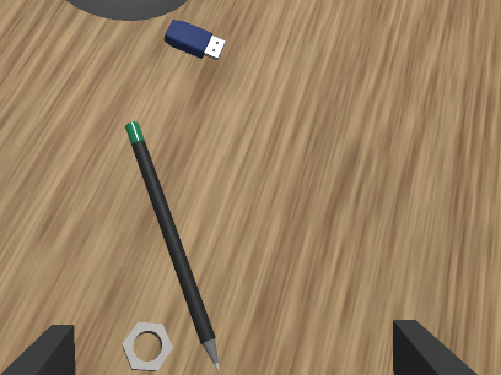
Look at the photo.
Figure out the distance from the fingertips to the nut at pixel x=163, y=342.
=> 9.6 centimeters.
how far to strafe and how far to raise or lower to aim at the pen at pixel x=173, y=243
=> 2.8 centimeters left; 0.6 centimeters up.
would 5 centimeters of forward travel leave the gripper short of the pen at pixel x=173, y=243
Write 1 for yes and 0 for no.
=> 1
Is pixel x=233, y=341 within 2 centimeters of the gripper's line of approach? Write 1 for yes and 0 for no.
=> 0
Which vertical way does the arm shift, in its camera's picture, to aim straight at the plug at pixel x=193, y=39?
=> Up.
